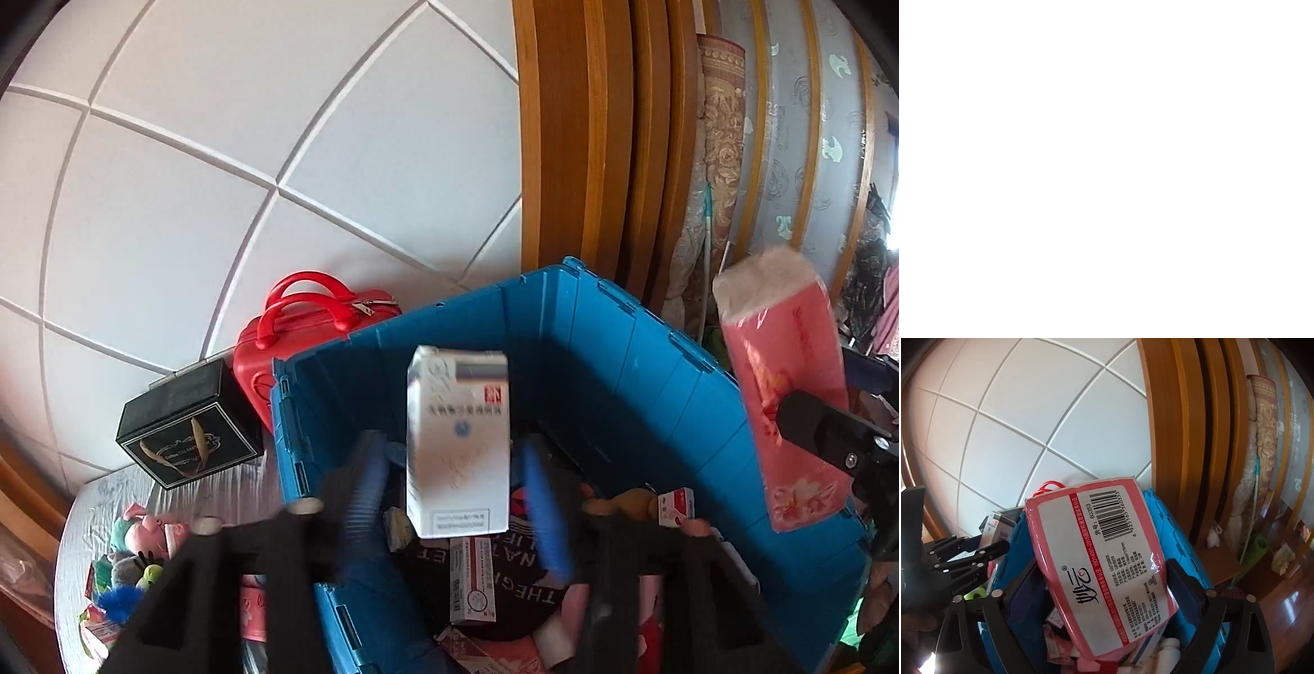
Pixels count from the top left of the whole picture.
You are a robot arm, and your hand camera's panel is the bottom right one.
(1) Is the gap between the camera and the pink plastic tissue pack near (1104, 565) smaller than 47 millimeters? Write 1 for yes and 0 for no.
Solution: 0
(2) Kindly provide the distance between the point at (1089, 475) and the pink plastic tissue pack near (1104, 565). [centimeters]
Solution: 65 centimeters
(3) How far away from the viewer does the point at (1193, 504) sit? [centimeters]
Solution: 65 centimeters
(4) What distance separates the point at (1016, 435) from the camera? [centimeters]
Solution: 56 centimeters
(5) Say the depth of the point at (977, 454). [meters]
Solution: 0.57 meters
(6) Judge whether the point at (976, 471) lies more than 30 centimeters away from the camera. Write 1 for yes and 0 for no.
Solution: 1
